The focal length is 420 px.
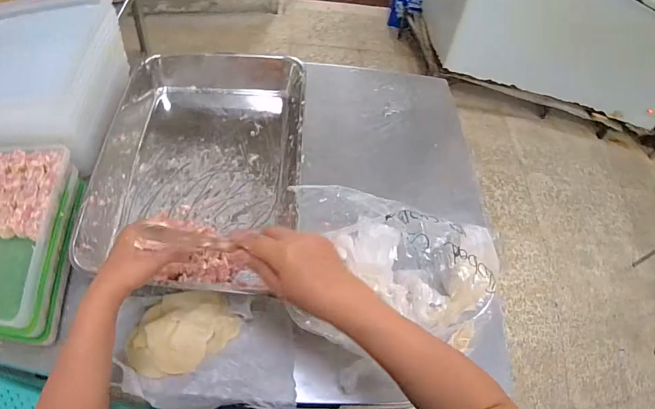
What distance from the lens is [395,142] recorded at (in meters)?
0.804

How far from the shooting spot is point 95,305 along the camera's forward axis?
0.376 metres

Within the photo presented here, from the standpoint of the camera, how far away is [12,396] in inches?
24.43

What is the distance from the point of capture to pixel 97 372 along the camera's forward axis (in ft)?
1.146

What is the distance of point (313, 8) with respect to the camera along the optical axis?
250.8 cm

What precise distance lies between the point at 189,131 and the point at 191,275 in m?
0.317

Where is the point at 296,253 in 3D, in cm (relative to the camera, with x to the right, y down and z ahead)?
(-3.0, 4.7, 39.9)

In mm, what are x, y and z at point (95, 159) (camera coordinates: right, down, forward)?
(-382, -79, 615)

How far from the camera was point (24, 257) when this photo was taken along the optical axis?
1.574 feet

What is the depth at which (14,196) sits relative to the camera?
1.631ft

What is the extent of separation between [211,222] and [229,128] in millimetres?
207

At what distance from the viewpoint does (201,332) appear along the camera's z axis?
0.553 m

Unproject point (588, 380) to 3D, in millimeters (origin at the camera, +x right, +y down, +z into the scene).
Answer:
(1204, 755, 1488)

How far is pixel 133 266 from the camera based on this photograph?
41.4cm
